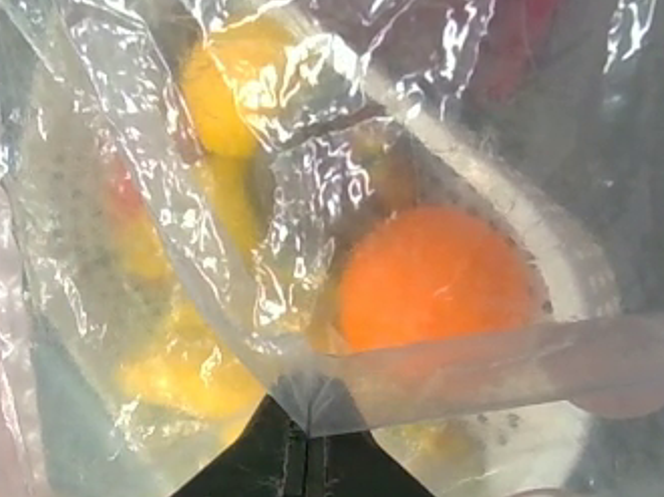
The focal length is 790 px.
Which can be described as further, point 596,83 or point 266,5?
point 266,5

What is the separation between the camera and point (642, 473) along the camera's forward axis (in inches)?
12.12

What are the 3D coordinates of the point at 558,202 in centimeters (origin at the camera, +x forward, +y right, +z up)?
(32.1, 9.1, 1.8)

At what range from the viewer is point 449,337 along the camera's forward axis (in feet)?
0.955

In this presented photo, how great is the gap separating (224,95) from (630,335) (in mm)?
195

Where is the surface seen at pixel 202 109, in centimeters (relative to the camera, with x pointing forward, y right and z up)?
(34.4, -5.6, 6.0)

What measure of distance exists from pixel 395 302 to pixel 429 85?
0.315 feet

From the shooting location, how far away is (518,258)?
314 millimetres

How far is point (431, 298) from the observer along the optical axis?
11.92 inches

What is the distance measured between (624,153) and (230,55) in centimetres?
16.9

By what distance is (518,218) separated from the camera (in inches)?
12.63

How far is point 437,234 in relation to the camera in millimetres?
314

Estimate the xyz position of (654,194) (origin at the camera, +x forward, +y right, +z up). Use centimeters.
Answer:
(29.9, 12.2, 2.0)

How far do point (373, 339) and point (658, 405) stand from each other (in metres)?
0.114

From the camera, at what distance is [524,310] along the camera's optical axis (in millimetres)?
306

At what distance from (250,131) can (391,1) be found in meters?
0.081

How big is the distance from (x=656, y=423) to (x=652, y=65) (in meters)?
0.137

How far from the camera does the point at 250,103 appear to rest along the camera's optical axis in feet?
1.136

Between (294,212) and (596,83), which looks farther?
(294,212)

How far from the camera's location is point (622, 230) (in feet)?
1.007

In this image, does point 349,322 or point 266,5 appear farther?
point 266,5
